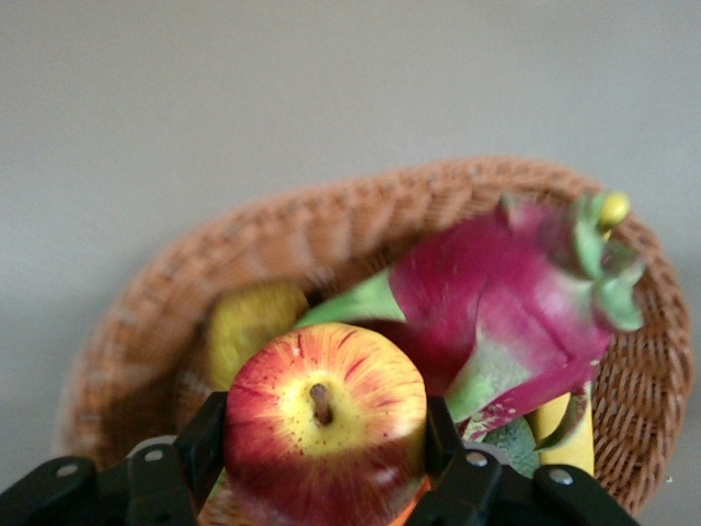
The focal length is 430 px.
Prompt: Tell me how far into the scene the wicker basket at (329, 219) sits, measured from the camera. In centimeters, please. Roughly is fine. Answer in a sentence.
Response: Measured from the camera, the wicker basket at (329, 219) is 21 cm away.

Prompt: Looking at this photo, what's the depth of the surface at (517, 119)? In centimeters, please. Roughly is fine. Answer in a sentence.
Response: Measured from the camera, the surface at (517, 119) is 30 cm away.

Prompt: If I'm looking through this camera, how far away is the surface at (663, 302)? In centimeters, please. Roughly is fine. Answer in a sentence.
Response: The distance between the lens and the surface at (663, 302) is 25 cm.

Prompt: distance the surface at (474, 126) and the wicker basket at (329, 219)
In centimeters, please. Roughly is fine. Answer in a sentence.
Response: The actual distance between the surface at (474, 126) and the wicker basket at (329, 219) is close to 14 cm.

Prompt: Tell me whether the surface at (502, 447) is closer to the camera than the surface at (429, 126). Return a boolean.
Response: True

